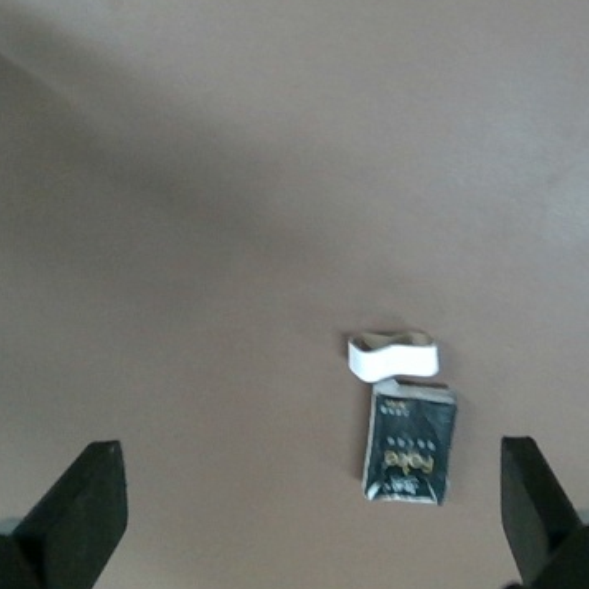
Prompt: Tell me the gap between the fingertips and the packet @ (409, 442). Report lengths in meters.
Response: 0.260

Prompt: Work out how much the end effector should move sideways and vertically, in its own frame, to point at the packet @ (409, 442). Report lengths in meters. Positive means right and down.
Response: (0.048, 0.110)

